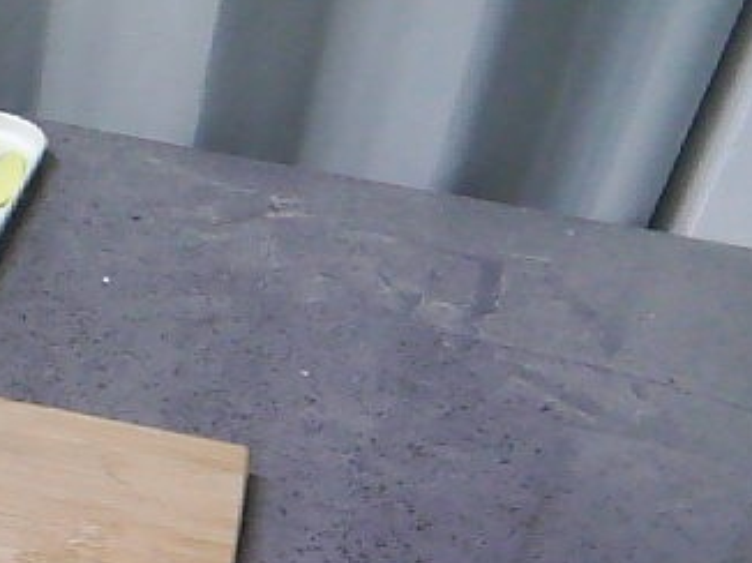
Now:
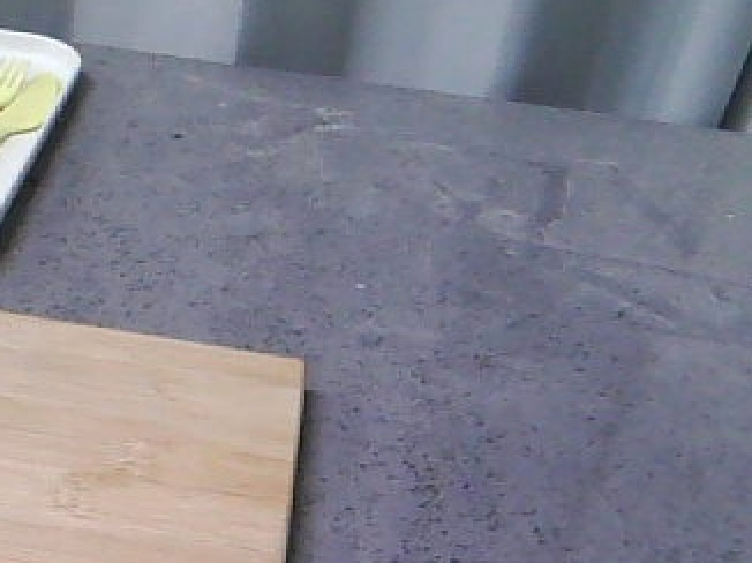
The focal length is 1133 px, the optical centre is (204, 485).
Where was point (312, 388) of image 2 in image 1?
[255, 473]
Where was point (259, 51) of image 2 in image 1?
[218, 135]
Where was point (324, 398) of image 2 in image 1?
[266, 482]
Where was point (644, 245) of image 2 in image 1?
[570, 341]
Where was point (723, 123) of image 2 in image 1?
[651, 221]
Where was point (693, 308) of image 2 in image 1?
[612, 404]
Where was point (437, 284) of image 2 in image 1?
[376, 373]
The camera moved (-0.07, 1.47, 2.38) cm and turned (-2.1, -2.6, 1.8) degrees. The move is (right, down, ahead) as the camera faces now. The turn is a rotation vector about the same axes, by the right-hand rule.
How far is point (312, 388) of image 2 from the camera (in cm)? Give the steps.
In image 1: (255, 473)
Lens distortion: small
Without the rotation = (255, 473) rotated by (2.1, 2.6, -1.8) degrees = (306, 429)
Parallax in y = 429 - 388 = 41 px
Pixels from centre = 429 - 485 = -56 px
Depth = (focal length × move down - pixels from centre × move ahead) / parallax = (1133 × 1.47 - (-56) × 2.38) / 41 = (1665.51 - (-133.28)) / 41 = 1798.79 / 41 = 43.9 cm
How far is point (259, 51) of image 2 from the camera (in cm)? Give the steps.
In image 1: (218, 135)
Lens distortion: small
Without the rotation = (218, 135) rotated by (2.1, 2.6, -1.8) degrees = (258, 87)
Parallax in y = 87 - 51 = 36 px
Pixels from centre = 87 - 485 = -398 px
Depth = (focal length × move down - pixels from centre × move ahead) / parallax = (1133 × 1.47 - (-398) × 2.38) / 36 = (1665.51 - (-947.24)) / 36 = 2612.75 / 36 = 72.6 cm
